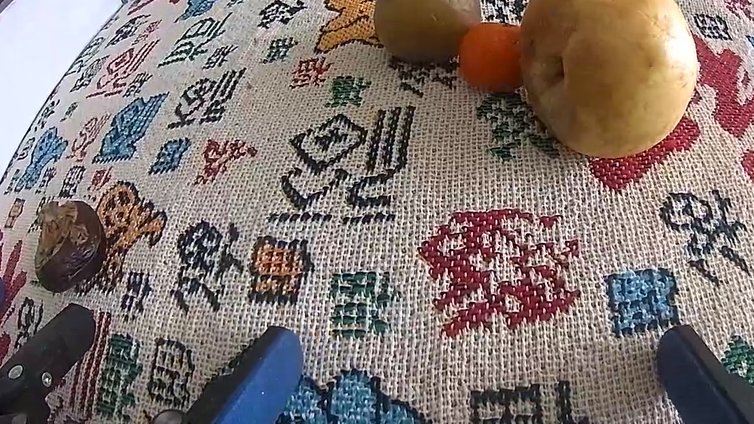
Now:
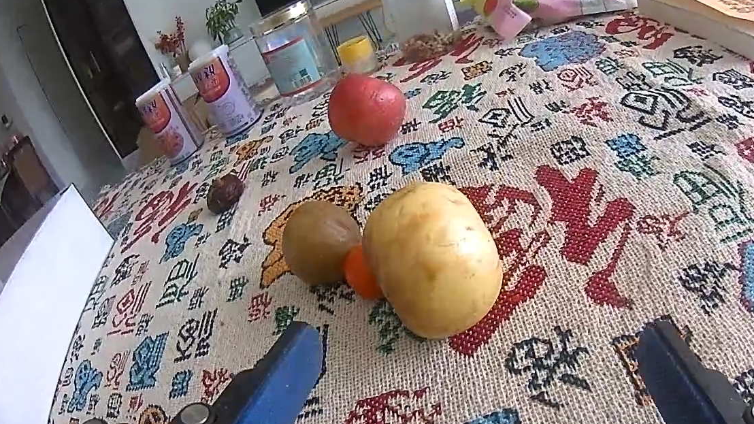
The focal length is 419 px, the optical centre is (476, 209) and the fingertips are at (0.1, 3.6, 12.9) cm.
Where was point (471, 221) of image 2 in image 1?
[685, 28]
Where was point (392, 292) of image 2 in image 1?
[580, 69]
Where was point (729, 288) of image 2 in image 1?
out of view
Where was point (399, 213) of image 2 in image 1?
out of view
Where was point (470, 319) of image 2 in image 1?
[643, 143]
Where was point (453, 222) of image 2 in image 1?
[675, 18]
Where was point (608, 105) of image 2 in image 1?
[751, 5]
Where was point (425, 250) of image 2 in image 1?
[650, 32]
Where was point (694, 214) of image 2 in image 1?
out of view
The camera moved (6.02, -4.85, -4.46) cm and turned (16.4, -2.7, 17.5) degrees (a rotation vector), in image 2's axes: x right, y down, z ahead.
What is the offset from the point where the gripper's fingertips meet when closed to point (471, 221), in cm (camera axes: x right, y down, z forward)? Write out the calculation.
Same point in image 1: (685, 28)
Lens distortion: too large to triangulate
Depth by eye ~ 17.1 cm
Right of the camera = (x - centre x) * depth / focal length = (471 - 476) * 17.1 / 419 = -0.2 cm
Down from the camera = (y - centre y) * depth / focal length = (221 - 209) * 17.1 / 419 = 0.5 cm
Offset = (right, down, depth) - fingertips = (-0.2, 0.5, 17.1) - (0.1, 3.6, 12.9) = (-0.3, -3.1, 4.2) cm
Between the fingers? no
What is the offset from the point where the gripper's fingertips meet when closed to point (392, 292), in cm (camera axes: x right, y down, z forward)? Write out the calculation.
Same point in image 1: (580, 69)
Lens distortion: small
Corrected for the turn = (580, 69) rotated by (-16.4, 2.7, -17.5) degrees = (567, 165)
Shift in x = 567 - 392 = 175 px
Pixels from centre = 567 - 476 = 91 px
Depth = (focal length * move right - pixels from centre * move ahead) / shift = (419 * 6.02 - 91 * (-4.46)) / 175 = (2522.38 - (-405.86)) / 175 = 2928.24 / 175 = 16.7 cm
Right of the camera ~ -3.5 cm
Down from the camera ~ 3.4 cm
Offset = (right, down, depth) - fingertips = (-3.5, 3.4, 16.7) - (0.1, 3.6, 12.9) = (-3.6, -0.2, 3.8) cm
Between the fingers? no
